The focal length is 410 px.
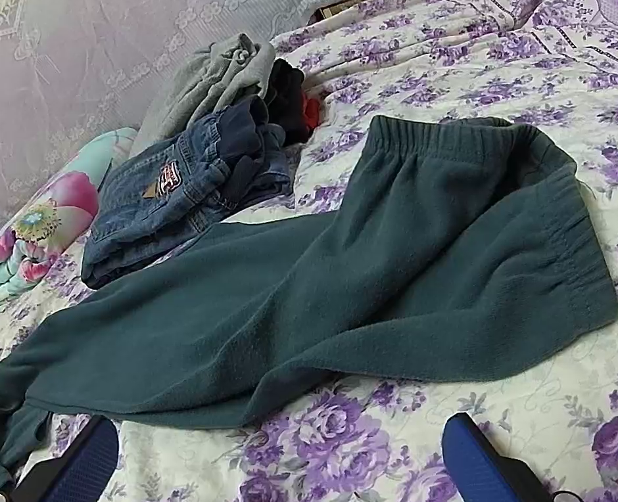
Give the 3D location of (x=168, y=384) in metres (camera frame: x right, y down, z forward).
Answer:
(-0.070, 0.066, 0.185)

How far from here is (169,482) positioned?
0.14 metres

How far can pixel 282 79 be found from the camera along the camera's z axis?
1.668 feet

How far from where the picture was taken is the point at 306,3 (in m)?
0.67

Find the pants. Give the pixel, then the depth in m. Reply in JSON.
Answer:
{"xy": [344, 285], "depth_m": 0.172}

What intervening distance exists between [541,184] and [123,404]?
22.1cm

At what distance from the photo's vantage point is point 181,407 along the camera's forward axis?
16.9cm

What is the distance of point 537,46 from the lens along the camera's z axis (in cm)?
39.9

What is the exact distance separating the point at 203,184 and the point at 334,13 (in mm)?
551

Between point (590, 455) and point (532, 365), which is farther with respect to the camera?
point (532, 365)

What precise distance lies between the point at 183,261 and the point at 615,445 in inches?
10.58

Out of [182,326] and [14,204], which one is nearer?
[182,326]

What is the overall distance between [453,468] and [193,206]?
316 millimetres

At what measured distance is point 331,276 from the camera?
0.18 m

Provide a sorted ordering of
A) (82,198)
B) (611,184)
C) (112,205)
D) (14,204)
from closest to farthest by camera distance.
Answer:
(611,184) → (112,205) → (82,198) → (14,204)

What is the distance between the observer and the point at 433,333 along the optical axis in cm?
13.4

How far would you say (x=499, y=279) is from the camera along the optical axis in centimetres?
13.4

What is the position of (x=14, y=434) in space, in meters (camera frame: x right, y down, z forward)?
(-0.229, 0.136, 0.230)
